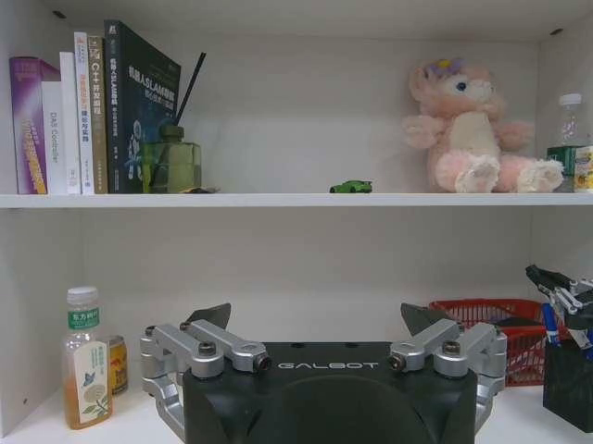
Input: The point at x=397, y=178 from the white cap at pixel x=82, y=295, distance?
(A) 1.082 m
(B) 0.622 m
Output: (B) 0.622 m
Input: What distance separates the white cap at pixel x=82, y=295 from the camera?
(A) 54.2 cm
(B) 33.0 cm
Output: (A) 54.2 cm
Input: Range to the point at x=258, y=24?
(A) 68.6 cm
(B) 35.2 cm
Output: (A) 68.6 cm
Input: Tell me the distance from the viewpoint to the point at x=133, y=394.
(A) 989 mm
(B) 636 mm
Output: (B) 636 mm
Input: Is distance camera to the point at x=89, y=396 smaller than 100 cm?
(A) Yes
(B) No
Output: (A) Yes
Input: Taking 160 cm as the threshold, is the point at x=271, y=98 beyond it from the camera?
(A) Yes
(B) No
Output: (B) No
